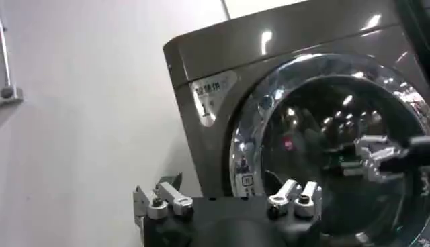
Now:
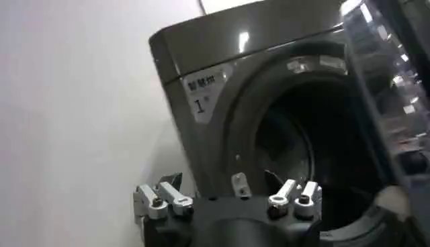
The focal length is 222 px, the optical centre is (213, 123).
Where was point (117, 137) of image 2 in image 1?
[138, 133]
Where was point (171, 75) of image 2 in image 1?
[181, 81]
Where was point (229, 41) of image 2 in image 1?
[236, 50]
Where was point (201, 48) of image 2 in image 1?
[209, 56]
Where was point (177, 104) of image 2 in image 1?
[185, 107]
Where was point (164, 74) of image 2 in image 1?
[174, 79]
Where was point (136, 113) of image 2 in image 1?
[156, 112]
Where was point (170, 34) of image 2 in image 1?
[182, 43]
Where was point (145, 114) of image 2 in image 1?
[164, 113]
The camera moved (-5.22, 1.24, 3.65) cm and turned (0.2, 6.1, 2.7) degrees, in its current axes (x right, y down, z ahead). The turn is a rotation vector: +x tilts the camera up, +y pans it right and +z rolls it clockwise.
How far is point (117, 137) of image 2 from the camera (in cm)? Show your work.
Same point in image 1: (138, 133)
Lens distortion: small
With the camera's turn undone = (138, 133) rotated by (-0.2, -6.1, -2.7) degrees = (111, 138)
Parallax in x = 111 - 117 = -6 px, too small to triangulate
Depth: about 118.3 cm
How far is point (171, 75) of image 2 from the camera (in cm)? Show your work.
Same point in image 1: (181, 81)
Lens distortion: small
With the camera's turn undone = (181, 81) rotated by (-0.2, -6.1, -2.7) degrees = (154, 83)
Parallax in x = 154 - 171 = -17 px
Pixels from centre = 154 - 213 = -59 px
Depth = (focal length * move right - pixels from centre * move ahead) / parallax = (222 * (-5.22) - (-59) * 3.65) / (-17) = (-1158.84 - (-215.35)) / (-17) = -943.49 / (-17) = 55.5 cm
